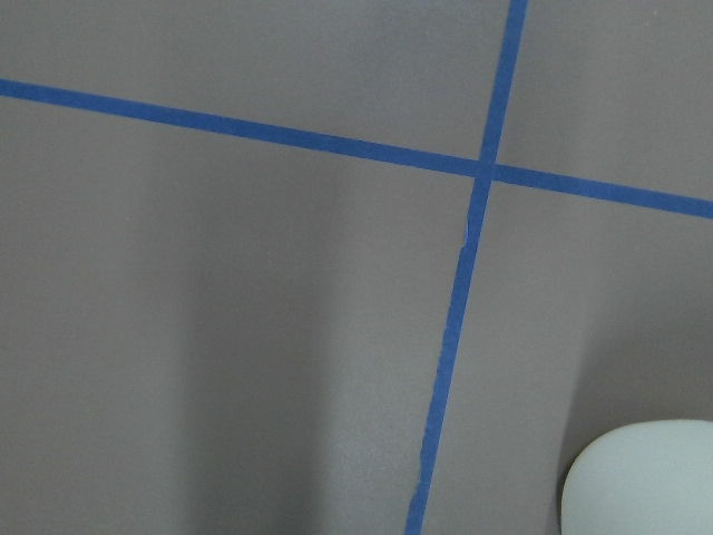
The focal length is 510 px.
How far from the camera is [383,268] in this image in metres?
0.313

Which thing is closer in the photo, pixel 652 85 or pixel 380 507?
pixel 652 85

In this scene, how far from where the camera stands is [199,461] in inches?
12.95

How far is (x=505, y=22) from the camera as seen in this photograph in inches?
11.70

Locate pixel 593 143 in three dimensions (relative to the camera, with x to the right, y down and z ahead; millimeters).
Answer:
(138, -72, 301)

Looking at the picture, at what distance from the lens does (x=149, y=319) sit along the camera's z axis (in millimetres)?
322

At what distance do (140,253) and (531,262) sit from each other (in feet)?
0.783

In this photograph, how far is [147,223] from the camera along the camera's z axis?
316 mm

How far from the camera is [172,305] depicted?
1.051 ft

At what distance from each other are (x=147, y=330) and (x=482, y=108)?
24.5 cm

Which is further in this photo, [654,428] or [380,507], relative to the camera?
[380,507]

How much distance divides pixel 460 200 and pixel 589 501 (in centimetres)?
17.9

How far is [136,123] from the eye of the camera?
12.25 inches

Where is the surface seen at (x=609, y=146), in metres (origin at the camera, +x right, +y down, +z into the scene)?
(0.147, -0.070, 0.301)

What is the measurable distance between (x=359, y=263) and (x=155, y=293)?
128mm

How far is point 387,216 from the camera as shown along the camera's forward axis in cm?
31.0

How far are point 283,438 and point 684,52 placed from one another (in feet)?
1.086

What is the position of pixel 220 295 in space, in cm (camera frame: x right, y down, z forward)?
(-8.5, 1.9, 31.9)

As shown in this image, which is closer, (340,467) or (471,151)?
(471,151)

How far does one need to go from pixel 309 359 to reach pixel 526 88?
0.680 ft

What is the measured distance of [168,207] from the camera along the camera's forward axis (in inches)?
12.39
